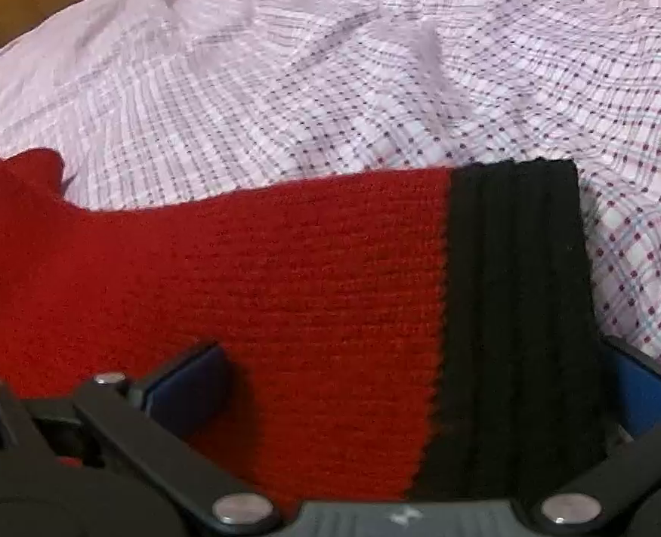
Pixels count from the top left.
1. which one closer to camera, the surface at (187, 29) or the surface at (644, 420)?
the surface at (644, 420)
2. which one closer to camera, the surface at (38, 98) or the surface at (399, 302)?
the surface at (399, 302)
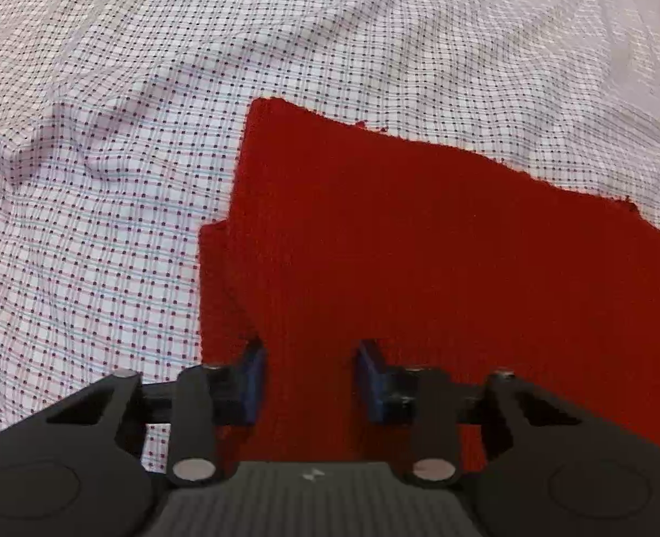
3. which one closer to camera, the surface at (603, 366) or the surface at (620, 228)?
the surface at (603, 366)
4. which one closer to camera, the surface at (9, 288) or the surface at (116, 75)?
the surface at (9, 288)
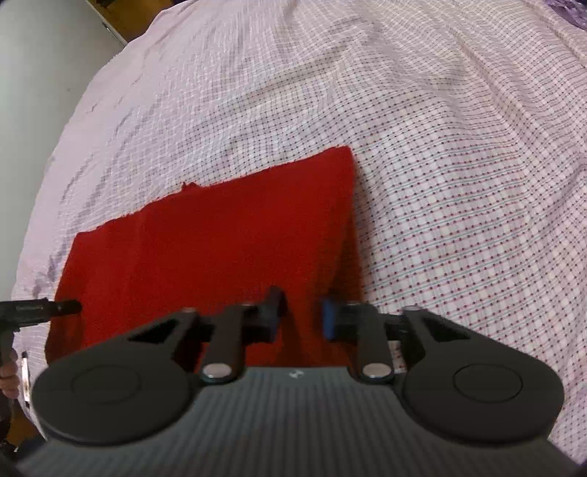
5. which one closer to camera, the surface at (218, 60) or the surface at (481, 152)?
the surface at (481, 152)
6. which one closer to camera, the surface at (306, 109) or the surface at (152, 90)?
the surface at (306, 109)
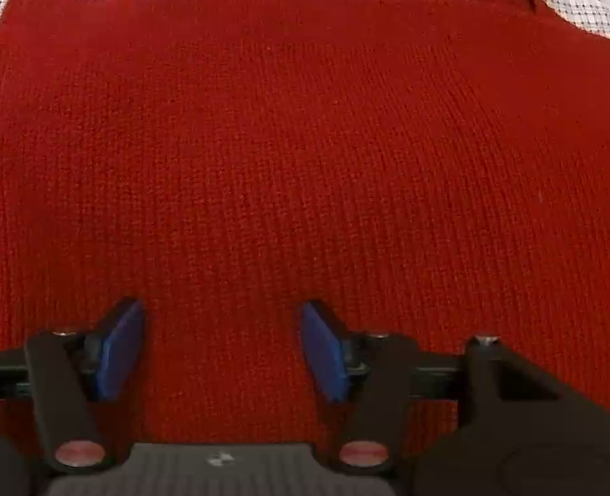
7. which one closer to camera, the surface at (189, 63) or the surface at (484, 402)?
the surface at (484, 402)
